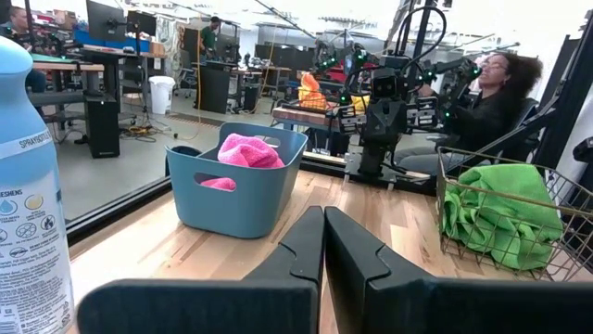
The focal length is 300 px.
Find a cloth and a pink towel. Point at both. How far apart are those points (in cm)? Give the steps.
Cloth: at (510, 227), depth ≈ 46.5 cm
Pink towel: at (246, 151), depth ≈ 50.9 cm
Offset in the image plane ≈ 43.7 cm
Depth offset = 50.9 − 46.5 = 4.4 cm
Total distance = √(offset in the image plane² + depth offset²) = √(43.7² + 4.4²) = 43.9 cm
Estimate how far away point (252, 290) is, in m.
0.04
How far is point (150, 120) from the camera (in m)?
4.91
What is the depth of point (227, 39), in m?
5.17
